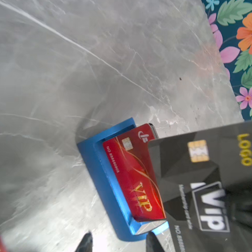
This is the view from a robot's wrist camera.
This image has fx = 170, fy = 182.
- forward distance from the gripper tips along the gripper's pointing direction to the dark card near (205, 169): 1.5 centimeters
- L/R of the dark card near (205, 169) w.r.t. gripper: right
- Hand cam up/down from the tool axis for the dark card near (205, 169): up
